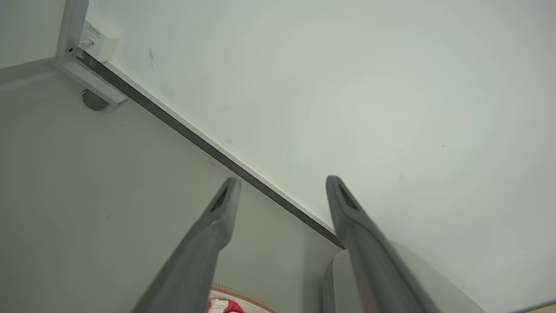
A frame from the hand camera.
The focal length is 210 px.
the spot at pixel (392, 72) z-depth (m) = 0.583
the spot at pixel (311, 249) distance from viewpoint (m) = 0.867
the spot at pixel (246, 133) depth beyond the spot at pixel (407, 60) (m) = 0.176
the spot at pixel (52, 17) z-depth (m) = 0.433
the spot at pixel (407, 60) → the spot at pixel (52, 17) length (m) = 0.862
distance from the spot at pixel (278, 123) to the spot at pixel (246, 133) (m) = 0.118
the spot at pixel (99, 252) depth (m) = 0.421
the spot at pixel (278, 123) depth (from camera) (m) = 0.705
